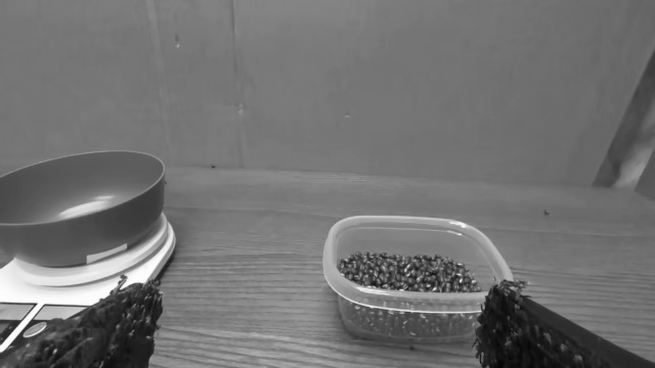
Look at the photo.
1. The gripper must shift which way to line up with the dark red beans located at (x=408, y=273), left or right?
right
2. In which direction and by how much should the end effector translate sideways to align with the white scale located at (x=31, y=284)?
left by 0.281 metres
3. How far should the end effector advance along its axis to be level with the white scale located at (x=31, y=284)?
0.172 metres
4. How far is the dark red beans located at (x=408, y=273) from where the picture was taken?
0.318 metres
